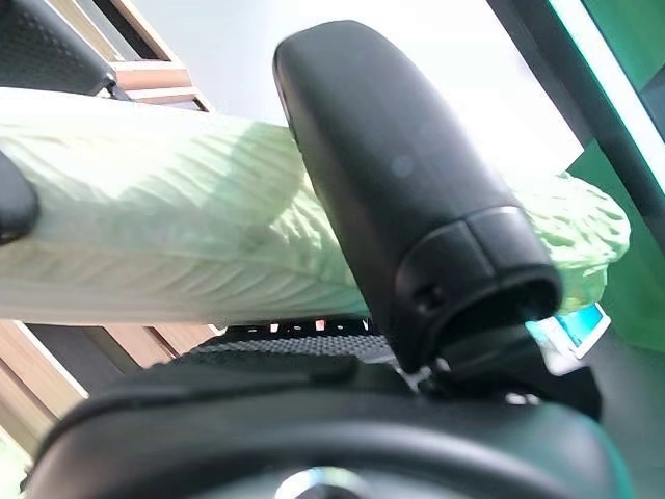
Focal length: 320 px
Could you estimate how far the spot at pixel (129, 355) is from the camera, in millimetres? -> Approximately 409 mm.
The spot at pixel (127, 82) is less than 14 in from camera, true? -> No
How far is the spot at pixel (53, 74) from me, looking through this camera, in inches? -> Approximately 6 in.
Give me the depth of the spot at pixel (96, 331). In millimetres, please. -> Its depth is about 410 mm.
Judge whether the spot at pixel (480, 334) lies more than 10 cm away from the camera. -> No
